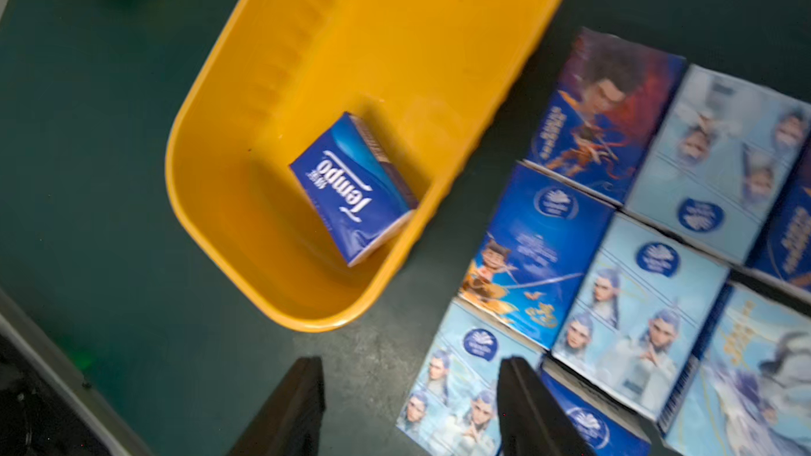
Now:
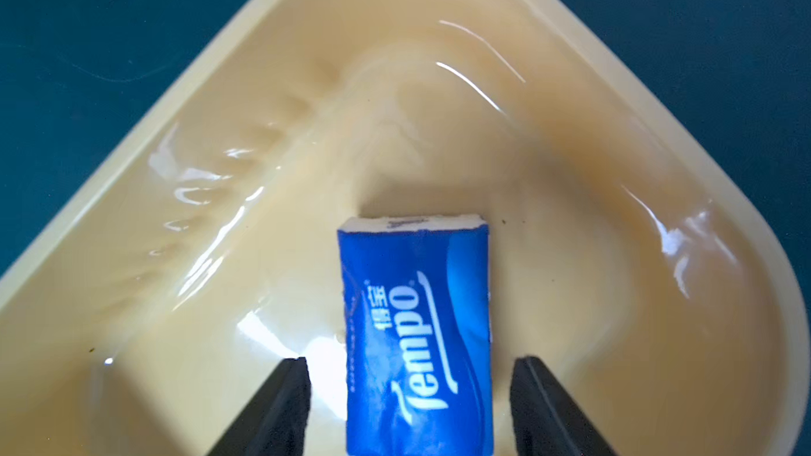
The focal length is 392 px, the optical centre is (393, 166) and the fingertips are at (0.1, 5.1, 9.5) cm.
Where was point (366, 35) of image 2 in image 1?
out of view
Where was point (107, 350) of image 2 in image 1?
[256, 151]
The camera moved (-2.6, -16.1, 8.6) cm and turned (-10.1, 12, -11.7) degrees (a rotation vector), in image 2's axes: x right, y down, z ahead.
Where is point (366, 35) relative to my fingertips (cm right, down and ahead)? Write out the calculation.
Same point in image 1: out of view, so can't triangulate
Depth by eye: about 14.7 cm
Right of the camera: about -1.0 cm
Down from the camera: about -4.6 cm
Offset = (right, down, depth) - fingertips = (-1.0, -4.6, 14.7) - (0.1, 5.1, 9.5) = (-1.1, -9.7, 5.2) cm
Would closing now pinch that exact spot? no
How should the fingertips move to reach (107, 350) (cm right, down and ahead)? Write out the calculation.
Same point in image 1: (256, 151)
Lens distortion: small
Without the rotation = (256, 151) rotated by (10.1, -12, 11.7) degrees = (164, 35)
Parallax in y = 35 - 350 = -315 px
Pixels from centre = 35 - 166 = -131 px
Depth = (focal length * move down - pixels from centre * move ahead) / parallax = (392 * (-16.1) - (-131) * 8.6) / (-315) = (-6311.2 - (-1126.6)) / (-315) = -5184.6 / (-315) = 16.5 cm
Right of the camera: about -12.1 cm
Down from the camera: about 7.2 cm
Offset = (right, down, depth) - fingertips = (-12.1, 7.2, 16.5) - (0.1, 5.1, 9.5) = (-12.2, 2.1, 7.0) cm
Would closing now pinch that exact spot? no
